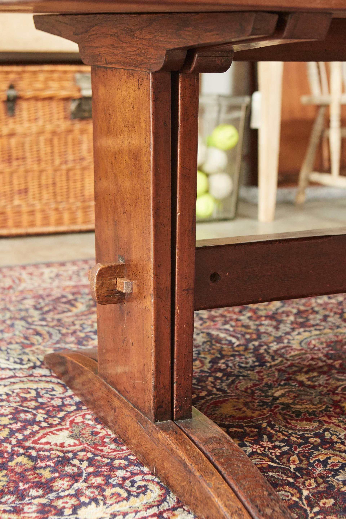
Looking at the mortise and tenon joint, how wide is it (centimetres)? A rough figure will do. Spell it out.
six centimetres
i need the depth for the mortise and tenon joint
I need it in centimetres. A rough figure will do. Spell it out.
one hundred forty-eight centimetres
